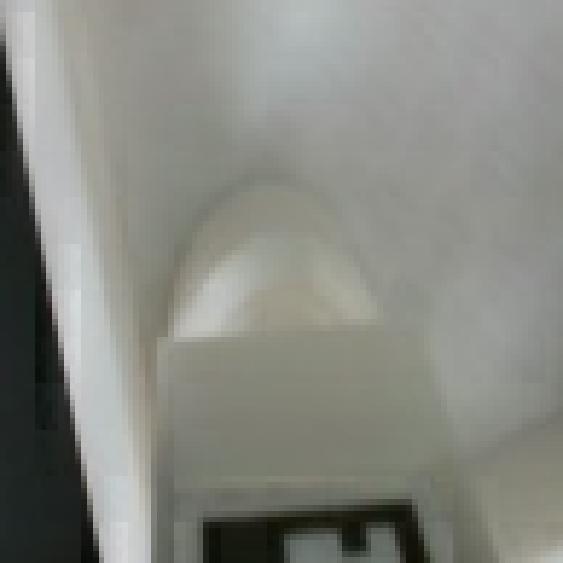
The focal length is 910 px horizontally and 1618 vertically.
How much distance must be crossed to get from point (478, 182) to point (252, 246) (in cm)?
4.4

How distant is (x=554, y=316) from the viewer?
150mm

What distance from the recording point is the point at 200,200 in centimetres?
14.2

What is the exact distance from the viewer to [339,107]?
143mm

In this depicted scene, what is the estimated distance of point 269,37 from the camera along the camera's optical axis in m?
0.141

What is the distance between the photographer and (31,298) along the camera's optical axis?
145 mm

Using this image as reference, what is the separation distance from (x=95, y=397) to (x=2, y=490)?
1.53 inches

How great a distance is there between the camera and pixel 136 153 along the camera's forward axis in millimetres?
140

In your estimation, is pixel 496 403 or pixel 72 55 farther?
pixel 496 403

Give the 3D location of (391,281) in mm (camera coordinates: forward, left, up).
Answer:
(147, -18, 0)

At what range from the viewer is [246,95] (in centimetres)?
14.1

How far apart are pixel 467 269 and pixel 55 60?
6.9 cm

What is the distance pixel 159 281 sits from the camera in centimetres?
14.3

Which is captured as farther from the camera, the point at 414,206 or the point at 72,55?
the point at 414,206

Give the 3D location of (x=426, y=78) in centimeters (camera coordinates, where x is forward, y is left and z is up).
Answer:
(14.4, -2.3, 1.8)

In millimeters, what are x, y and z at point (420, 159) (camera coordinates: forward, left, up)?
(145, -22, 11)

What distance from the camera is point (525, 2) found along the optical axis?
144 millimetres

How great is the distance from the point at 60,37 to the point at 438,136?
61mm

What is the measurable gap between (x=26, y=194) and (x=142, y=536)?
1.62 inches
